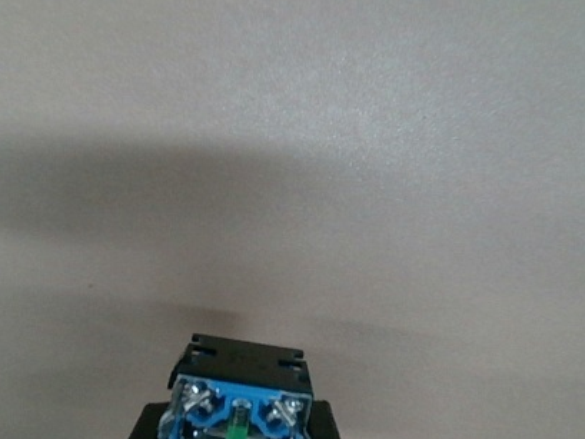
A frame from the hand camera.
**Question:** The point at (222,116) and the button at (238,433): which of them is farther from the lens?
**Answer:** The point at (222,116)

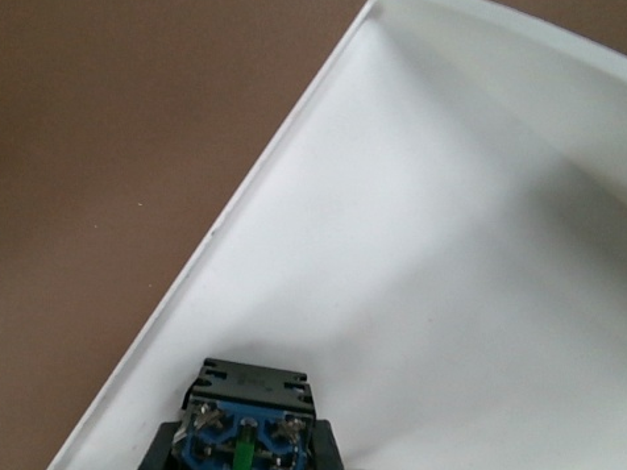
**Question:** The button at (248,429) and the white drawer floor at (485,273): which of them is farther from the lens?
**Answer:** The white drawer floor

